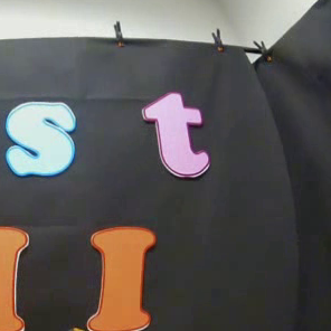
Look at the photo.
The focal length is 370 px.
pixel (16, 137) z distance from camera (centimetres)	89.4
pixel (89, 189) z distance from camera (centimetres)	89.4
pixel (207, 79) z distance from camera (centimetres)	122.1
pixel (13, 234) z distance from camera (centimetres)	77.3
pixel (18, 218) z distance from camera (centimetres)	79.9
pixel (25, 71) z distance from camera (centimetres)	101.1
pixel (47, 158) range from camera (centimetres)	89.5
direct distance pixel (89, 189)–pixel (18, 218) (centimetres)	19.6
